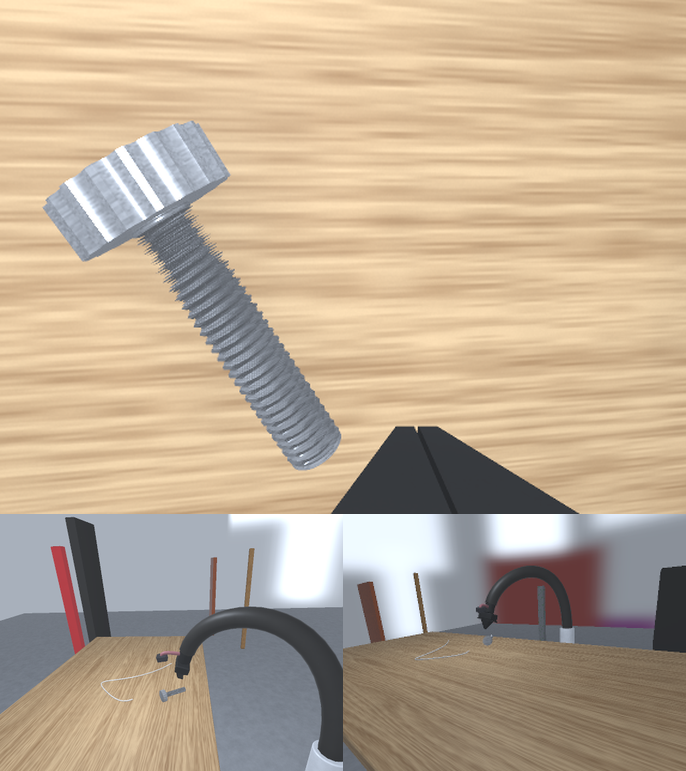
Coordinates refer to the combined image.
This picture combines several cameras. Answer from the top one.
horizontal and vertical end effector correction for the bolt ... left: 0.055 m, up: 0.020 m
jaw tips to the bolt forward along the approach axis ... 0.040 m
